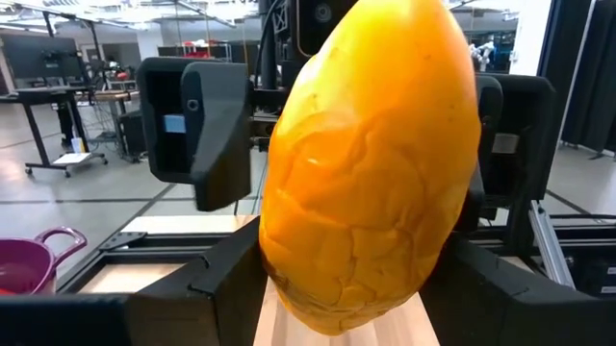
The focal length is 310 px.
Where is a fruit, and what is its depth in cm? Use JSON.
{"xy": [375, 137], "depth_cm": 6.2}
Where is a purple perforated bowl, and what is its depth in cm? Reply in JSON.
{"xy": [29, 259], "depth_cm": 22.6}
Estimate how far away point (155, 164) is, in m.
0.157
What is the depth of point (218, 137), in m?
0.100
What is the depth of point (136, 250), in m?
0.551
